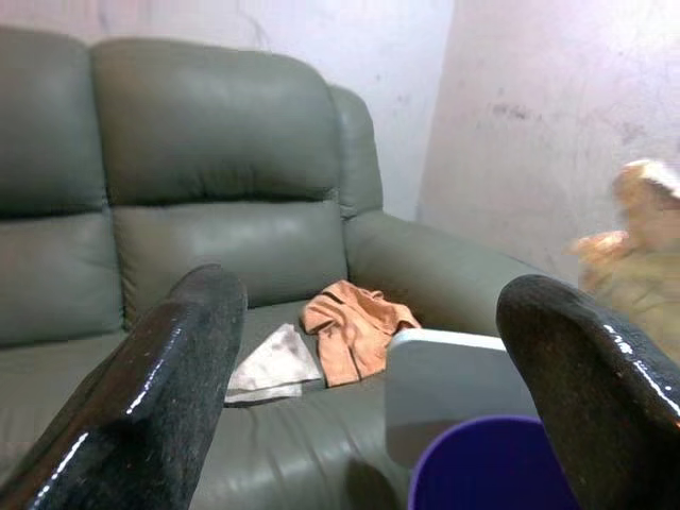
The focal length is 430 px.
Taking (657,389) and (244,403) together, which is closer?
(657,389)

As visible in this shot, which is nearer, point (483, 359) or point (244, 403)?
point (483, 359)

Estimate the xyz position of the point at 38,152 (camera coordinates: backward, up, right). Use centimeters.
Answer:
(-81.9, 19.6, -58.4)

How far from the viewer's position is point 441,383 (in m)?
0.548

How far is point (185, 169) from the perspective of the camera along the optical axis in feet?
3.030

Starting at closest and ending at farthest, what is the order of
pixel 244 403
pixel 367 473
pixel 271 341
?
1. pixel 367 473
2. pixel 244 403
3. pixel 271 341

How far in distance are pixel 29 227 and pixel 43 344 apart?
229 mm

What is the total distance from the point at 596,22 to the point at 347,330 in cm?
100.0

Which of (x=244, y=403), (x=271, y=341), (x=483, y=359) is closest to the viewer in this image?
(x=483, y=359)

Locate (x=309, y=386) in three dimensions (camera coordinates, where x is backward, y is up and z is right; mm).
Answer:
(-782, -237, -64)

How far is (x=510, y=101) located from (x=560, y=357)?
1.416 meters

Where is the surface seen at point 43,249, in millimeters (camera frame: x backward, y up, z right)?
(-840, 12, -590)

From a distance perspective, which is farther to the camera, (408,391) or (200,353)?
(408,391)

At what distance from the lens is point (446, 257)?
0.971m

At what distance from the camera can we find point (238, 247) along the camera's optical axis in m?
0.971

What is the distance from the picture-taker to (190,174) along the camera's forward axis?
0.933m

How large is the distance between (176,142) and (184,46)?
0.236 metres

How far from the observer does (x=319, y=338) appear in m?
0.866

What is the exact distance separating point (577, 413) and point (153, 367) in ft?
0.225

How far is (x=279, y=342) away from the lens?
0.853 meters

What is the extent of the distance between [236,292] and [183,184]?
0.916m

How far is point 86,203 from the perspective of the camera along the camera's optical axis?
0.879 meters

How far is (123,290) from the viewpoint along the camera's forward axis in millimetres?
898
